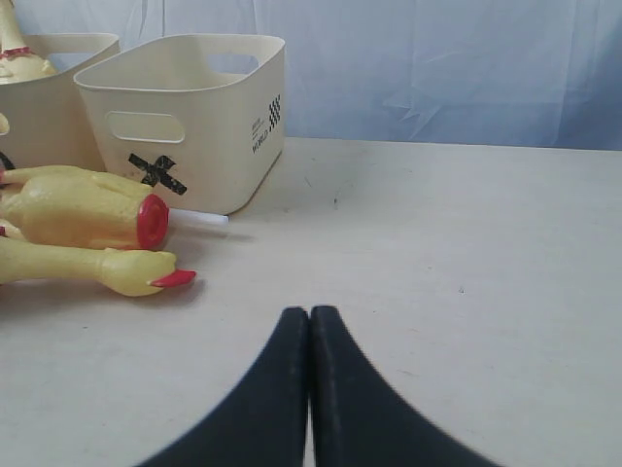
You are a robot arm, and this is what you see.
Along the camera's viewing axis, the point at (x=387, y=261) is 0.445 m out.
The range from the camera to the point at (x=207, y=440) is 0.065 m.
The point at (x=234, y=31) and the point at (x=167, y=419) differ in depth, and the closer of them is the point at (x=167, y=419).
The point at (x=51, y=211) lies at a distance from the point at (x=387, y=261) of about 0.297 m.
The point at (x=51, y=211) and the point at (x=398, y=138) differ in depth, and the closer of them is the point at (x=51, y=211).
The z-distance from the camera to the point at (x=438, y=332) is 0.369 m.
